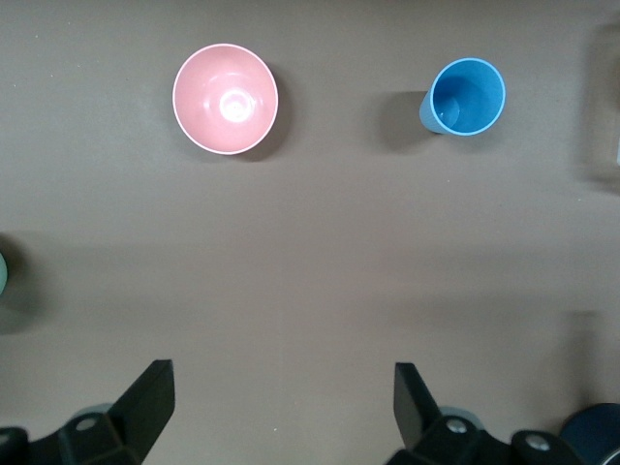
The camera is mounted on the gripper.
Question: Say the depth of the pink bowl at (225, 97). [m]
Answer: 0.516 m.

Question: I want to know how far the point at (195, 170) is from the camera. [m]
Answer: 0.542 m.

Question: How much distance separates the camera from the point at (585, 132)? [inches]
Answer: 20.2 in.

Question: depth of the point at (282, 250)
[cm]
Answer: 55.5 cm.

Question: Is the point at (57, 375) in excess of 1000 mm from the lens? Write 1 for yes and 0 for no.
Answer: 0

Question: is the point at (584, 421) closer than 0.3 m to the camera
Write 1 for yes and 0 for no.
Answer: 0

